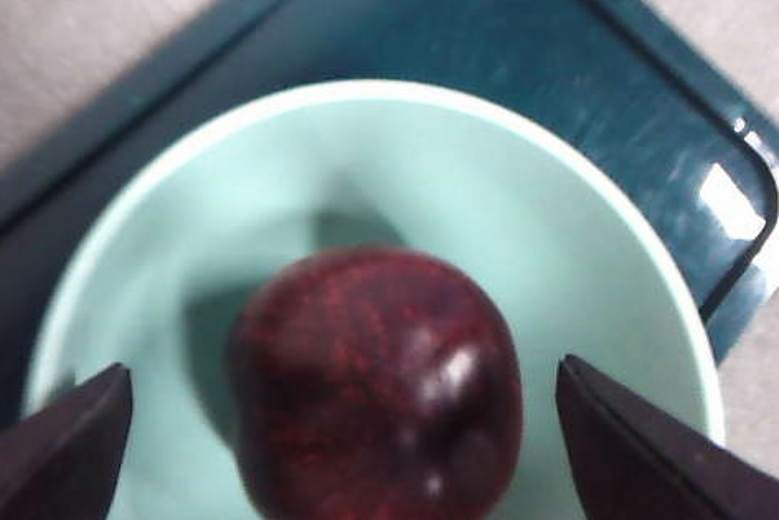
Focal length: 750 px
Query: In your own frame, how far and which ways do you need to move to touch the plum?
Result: 4mm right; 2mm down; 4mm back
